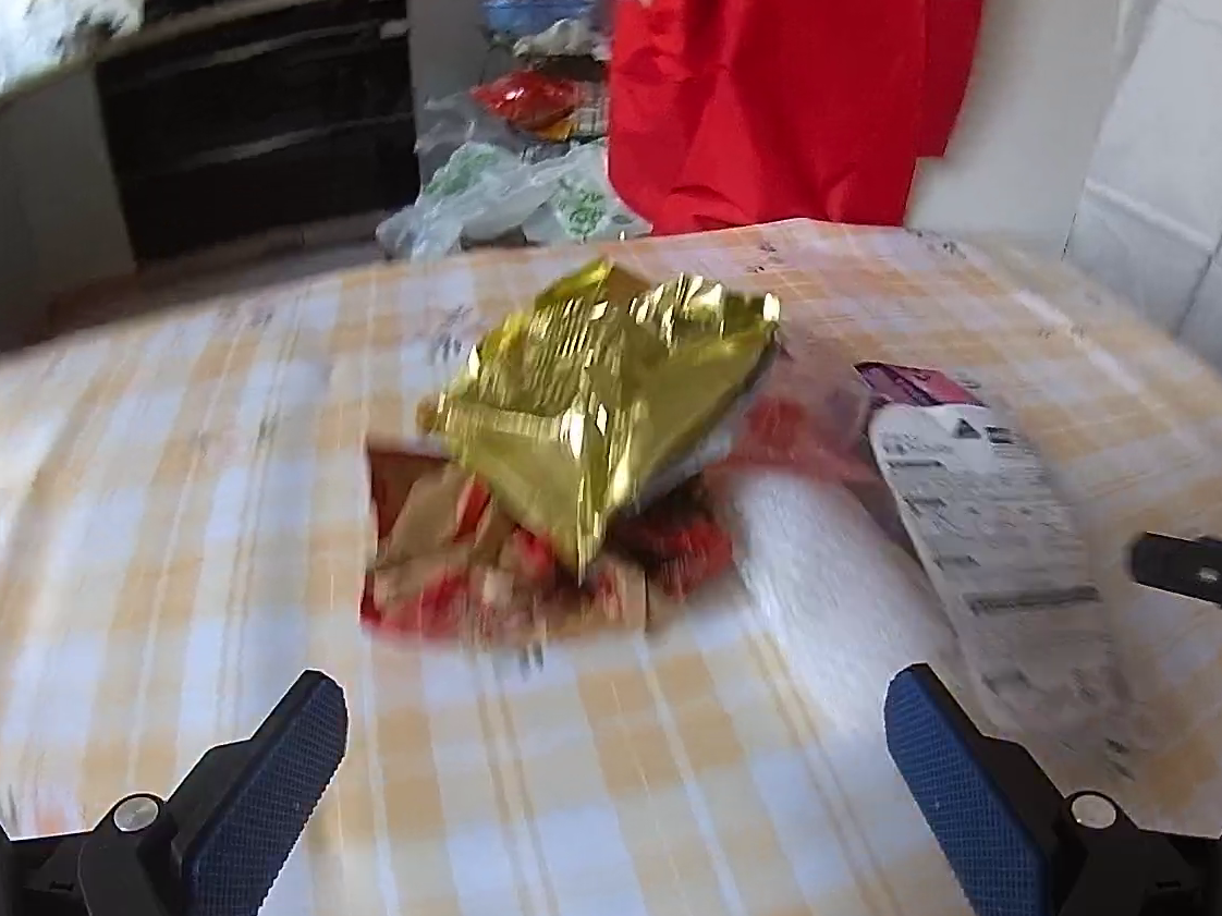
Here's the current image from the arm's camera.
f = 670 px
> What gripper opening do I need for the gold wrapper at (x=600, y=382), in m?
0.106
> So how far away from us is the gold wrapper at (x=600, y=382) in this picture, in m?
0.224
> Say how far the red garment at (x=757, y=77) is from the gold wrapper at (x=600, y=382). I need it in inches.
16.1
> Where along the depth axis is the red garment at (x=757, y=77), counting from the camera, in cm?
47.4
